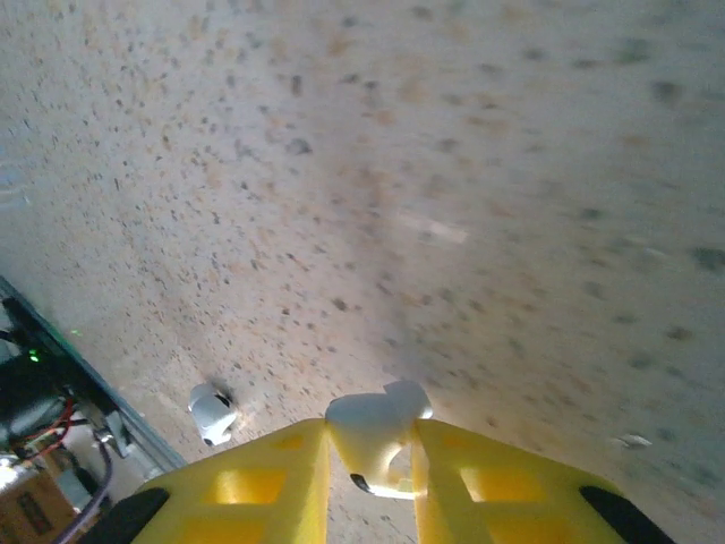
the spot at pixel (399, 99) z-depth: 0.07 meters.
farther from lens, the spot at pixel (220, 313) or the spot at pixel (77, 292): The spot at pixel (77, 292).
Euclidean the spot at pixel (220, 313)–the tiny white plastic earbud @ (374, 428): 0.08 meters.
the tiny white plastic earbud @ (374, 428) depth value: 0.09 meters.
